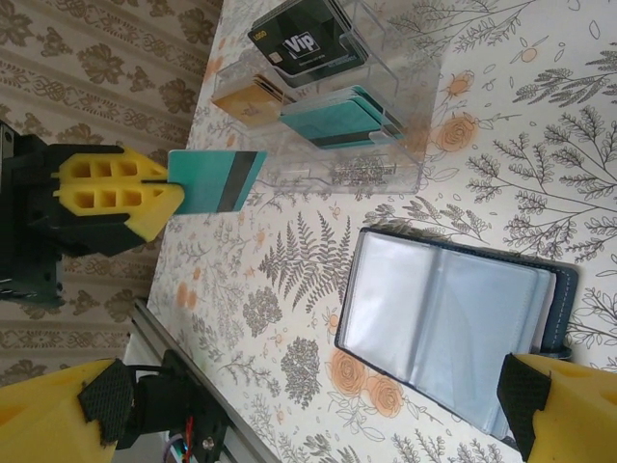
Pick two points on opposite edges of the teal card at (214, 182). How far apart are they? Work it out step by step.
True size ≈ 5.3 cm
Opposite edges: (168, 182), (254, 182)
Apparent size = 254 − 168 = 86 px
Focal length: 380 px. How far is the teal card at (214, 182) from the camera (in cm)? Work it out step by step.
Distance = focal length × true size / apparent size = 380 × 5.3 / 86 = 23.4 cm
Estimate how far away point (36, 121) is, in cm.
60.1
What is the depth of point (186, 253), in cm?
60.2
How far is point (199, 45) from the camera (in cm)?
73.9
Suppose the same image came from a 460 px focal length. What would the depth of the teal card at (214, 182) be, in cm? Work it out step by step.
Distance = focal length × true size / apparent size = 460 × 5.3 / 86 = 28.3 cm
